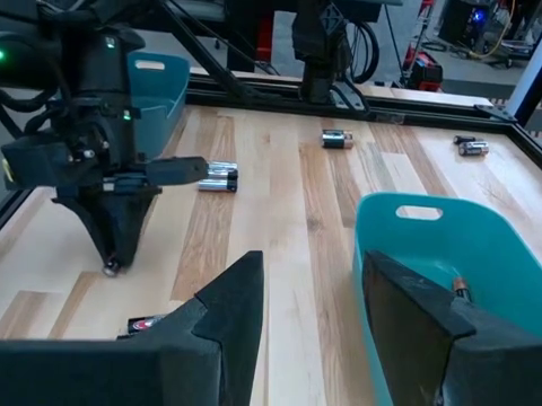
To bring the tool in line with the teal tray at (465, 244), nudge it right.
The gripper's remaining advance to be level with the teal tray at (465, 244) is 24.1 centimeters.
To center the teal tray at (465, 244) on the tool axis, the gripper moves 18.4 centimeters right and 11.4 centimeters down.
